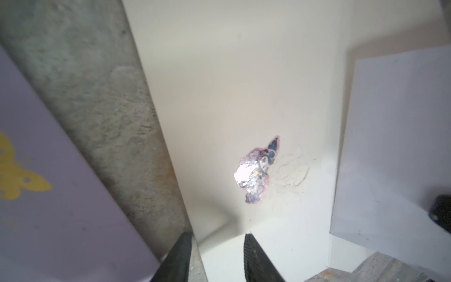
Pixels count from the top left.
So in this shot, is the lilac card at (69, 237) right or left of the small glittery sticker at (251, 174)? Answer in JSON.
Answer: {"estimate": "left"}
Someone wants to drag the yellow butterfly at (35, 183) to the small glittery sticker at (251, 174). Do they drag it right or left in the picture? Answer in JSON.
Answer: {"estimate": "right"}
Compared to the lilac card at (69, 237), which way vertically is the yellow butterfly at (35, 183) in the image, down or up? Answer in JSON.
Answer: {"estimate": "up"}
